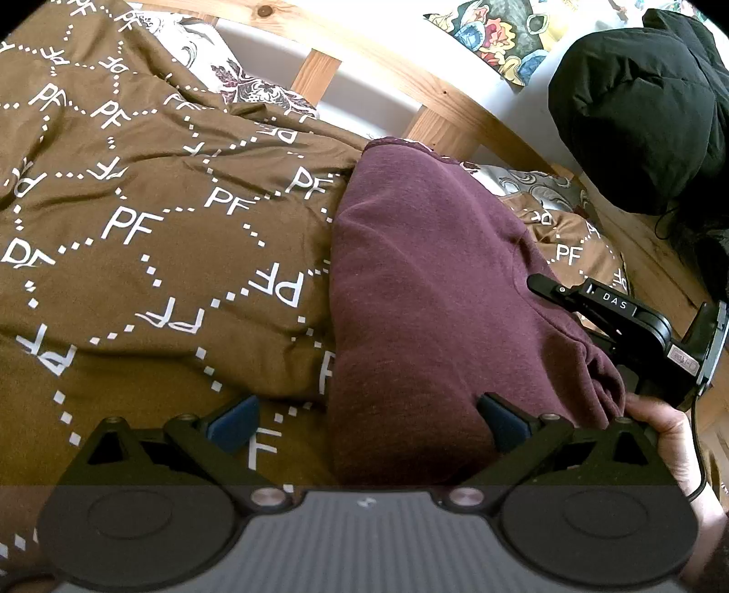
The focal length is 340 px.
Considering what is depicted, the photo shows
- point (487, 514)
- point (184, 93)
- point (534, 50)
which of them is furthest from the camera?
point (534, 50)

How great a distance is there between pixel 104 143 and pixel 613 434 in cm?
32.8

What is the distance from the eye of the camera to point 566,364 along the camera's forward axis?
0.179 metres

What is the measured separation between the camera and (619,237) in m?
0.481

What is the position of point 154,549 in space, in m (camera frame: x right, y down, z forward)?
(-0.035, 0.039, 0.037)

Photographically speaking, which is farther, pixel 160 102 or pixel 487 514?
pixel 160 102

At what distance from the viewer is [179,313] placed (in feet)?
0.476

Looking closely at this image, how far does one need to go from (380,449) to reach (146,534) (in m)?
0.095

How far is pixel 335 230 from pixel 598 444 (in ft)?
0.645

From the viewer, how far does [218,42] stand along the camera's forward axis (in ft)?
0.957

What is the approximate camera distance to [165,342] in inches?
5.17

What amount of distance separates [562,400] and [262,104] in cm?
34.6

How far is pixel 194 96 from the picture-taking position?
243 millimetres

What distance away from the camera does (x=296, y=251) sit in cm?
21.5

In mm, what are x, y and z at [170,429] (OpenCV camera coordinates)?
(-57, 33, 81)

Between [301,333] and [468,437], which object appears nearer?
[468,437]

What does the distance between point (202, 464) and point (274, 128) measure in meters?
0.265

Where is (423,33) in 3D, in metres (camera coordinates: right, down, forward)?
(0.086, -0.448, 0.393)

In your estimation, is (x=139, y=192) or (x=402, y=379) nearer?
(x=402, y=379)

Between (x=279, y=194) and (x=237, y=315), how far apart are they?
11.1 cm

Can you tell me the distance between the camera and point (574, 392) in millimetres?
170

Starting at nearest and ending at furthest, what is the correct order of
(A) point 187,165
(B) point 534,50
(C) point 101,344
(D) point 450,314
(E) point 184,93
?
(C) point 101,344, (D) point 450,314, (A) point 187,165, (E) point 184,93, (B) point 534,50

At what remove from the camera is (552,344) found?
18.9 centimetres
